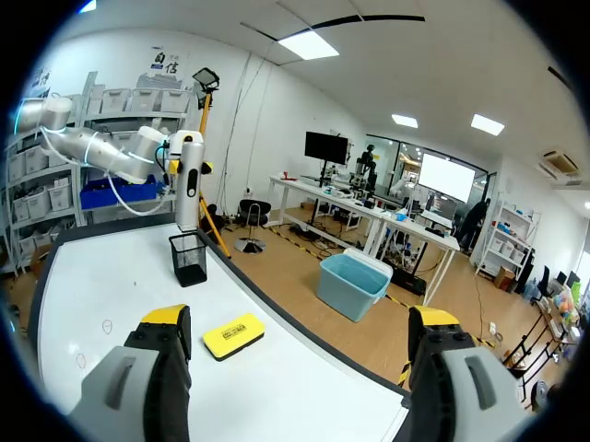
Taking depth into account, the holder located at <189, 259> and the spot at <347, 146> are 223 cm apart.
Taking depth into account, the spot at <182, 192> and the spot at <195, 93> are 179 cm apart.
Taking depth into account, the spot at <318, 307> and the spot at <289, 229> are 156 cm apart.
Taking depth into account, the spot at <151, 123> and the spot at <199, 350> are 187 cm apart.
